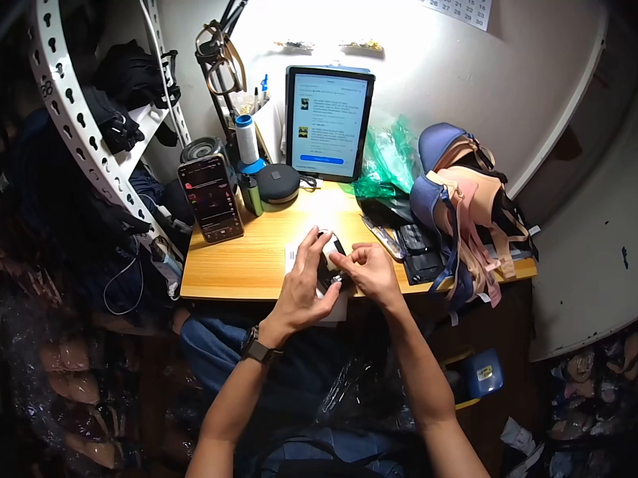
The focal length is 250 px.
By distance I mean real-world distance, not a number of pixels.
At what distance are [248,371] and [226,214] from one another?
258 millimetres

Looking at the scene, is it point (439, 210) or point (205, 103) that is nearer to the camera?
point (439, 210)

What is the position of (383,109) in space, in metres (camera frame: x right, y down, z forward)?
(0.150, -0.301, 0.496)

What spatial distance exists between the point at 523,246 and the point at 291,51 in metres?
0.669

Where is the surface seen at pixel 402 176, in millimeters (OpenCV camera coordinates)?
(177, -132, 485)

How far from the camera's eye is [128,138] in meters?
0.230

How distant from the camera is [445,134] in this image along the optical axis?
1.436ft

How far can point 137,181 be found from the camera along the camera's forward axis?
0.517 m

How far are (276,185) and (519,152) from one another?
786 mm

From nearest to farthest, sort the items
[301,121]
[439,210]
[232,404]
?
[232,404], [439,210], [301,121]

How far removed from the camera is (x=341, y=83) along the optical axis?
37.9 cm

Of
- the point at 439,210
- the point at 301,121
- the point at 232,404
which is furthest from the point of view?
the point at 301,121

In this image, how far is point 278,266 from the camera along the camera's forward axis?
41.6 cm

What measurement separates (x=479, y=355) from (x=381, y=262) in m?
0.582

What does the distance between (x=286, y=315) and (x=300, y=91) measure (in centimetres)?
38.5

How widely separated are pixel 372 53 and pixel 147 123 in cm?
44.2

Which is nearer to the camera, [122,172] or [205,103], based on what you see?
[122,172]

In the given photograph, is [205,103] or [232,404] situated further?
[205,103]

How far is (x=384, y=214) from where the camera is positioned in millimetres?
474

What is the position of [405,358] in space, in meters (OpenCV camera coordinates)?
(0.117, 0.161, 0.286)

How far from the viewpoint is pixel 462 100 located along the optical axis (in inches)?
18.36

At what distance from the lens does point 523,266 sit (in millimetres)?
424

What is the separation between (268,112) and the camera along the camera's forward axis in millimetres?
450
